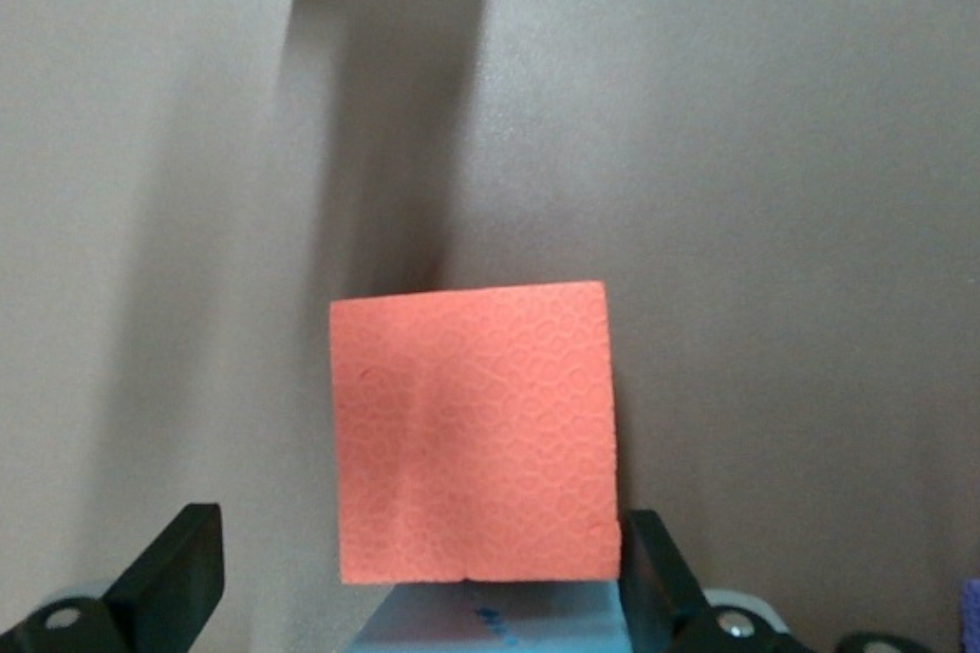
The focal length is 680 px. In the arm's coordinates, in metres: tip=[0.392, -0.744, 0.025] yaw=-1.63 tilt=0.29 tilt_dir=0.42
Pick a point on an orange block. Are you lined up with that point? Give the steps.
Orange block: pixel (475, 435)
Where the gripper would land: (423, 544)
Error right in the image: about 0.017 m
Error up in the image: about 0.027 m
Image right, in the arm's axes = (cos(yaw), sin(yaw)) = (cos(-1.63), sin(-1.63)) = (-0.059, -0.998)
Image up, in the arm's axes = (-sin(yaw), cos(yaw)) = (0.998, -0.059)
Move = error right * image right + error up * image up = 0.017 * (-0.059, -0.998) + 0.027 * (0.998, -0.059) = (0.026, -0.019) m
Target = tip + move = (0.392, -0.744) + (0.026, -0.019) = (0.418, -0.763) m
Length of the move = sqrt(0.026^2 + (-0.019)^2) = 0.032 m
Lined up (within 0.02 m)? 0.032 >= 0.02, so no
